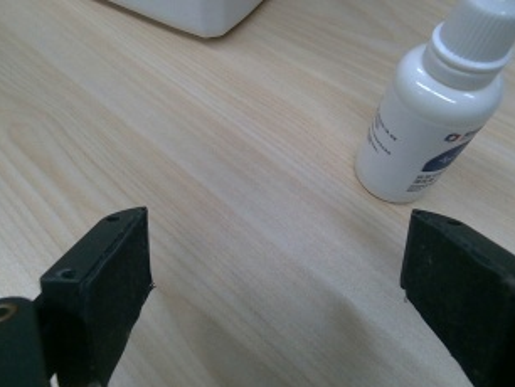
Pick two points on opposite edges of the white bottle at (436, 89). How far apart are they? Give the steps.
Actual size ≈ 2.8 cm
Endpoints: (397, 71), (490, 114)
Apparent size = sqrt((490 - 397)^2 + (114 - 71)^2) = 102 px
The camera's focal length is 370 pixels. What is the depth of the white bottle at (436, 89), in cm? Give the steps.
Distance = focal length * actual size / apparent size = 370 * 2.8 / 102 = 10.2 cm
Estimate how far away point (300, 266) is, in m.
0.131
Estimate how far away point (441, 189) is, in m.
0.148
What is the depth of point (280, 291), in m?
0.126
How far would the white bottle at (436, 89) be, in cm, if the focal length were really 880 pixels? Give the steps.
Distance = focal length * actual size / apparent size = 880 * 2.8 / 102 = 24.2 cm
